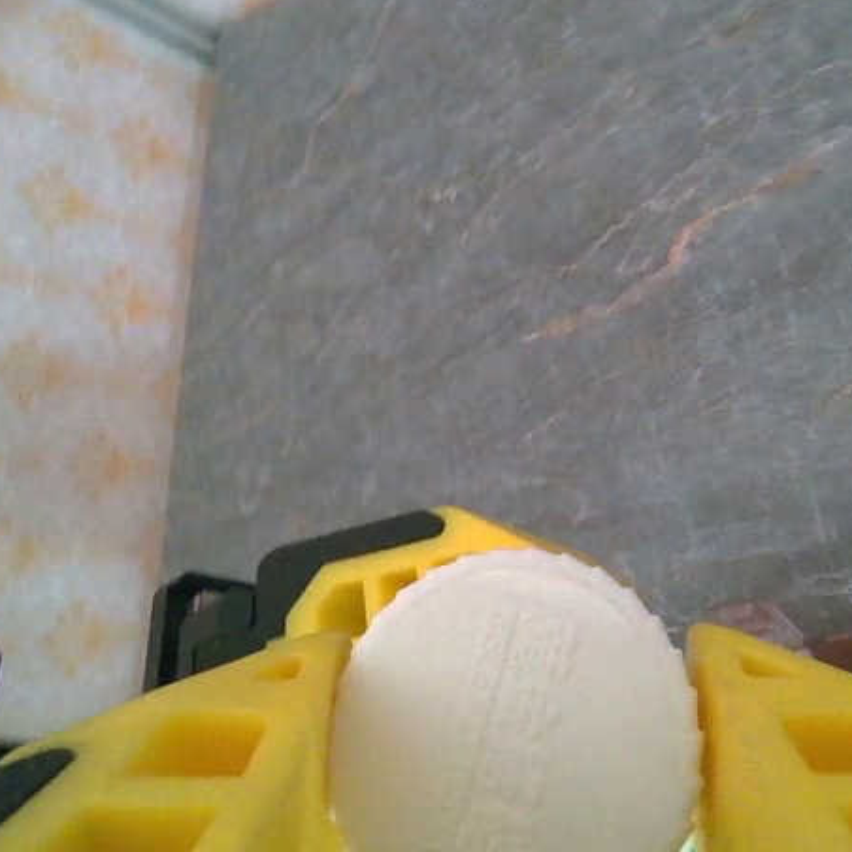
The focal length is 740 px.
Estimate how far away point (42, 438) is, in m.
0.58
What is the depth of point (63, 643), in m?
0.59
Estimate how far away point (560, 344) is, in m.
0.40
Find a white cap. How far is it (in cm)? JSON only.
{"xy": [513, 715], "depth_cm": 7.7}
